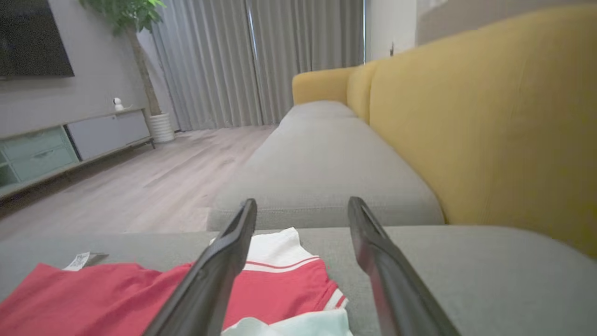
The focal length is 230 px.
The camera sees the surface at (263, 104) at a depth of 348 centimetres.
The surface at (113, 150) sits 220 centimetres from the camera.
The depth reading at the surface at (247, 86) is 339 centimetres.
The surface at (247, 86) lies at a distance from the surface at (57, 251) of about 344 centimetres.
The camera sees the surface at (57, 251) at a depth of 37 centimetres.
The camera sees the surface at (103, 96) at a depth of 239 centimetres.
